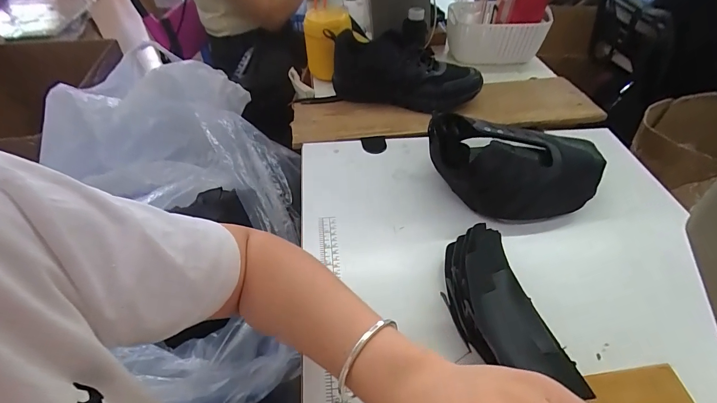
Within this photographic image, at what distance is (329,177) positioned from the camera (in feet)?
1.990

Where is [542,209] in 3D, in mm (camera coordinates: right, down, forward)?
(241, 11, 482)

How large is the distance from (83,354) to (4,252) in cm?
6.8

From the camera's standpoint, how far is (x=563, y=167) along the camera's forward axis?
470mm

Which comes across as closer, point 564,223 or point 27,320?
point 27,320

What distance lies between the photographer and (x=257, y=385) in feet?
1.513

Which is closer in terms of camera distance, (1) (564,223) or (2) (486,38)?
(1) (564,223)

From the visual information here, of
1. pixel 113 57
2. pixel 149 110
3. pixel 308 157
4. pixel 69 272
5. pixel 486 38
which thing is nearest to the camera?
pixel 69 272

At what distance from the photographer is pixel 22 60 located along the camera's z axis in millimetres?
1303

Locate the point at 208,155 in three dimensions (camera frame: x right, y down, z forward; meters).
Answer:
(-0.297, -0.091, 0.730)

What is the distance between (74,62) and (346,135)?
1.215m

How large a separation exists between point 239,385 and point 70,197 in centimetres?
32.5

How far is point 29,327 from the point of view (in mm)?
178

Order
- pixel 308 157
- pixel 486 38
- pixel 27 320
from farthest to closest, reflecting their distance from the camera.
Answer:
pixel 486 38, pixel 308 157, pixel 27 320

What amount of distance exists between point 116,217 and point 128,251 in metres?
0.023

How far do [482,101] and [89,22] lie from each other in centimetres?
196.3

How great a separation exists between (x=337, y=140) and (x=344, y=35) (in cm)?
24.9

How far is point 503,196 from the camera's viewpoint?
471 millimetres

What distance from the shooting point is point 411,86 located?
0.670 meters

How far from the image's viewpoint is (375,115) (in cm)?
66.4

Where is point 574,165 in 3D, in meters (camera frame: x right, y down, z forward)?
(0.277, -0.047, 0.472)

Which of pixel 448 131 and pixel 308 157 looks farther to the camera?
pixel 308 157

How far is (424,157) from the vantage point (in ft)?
1.853
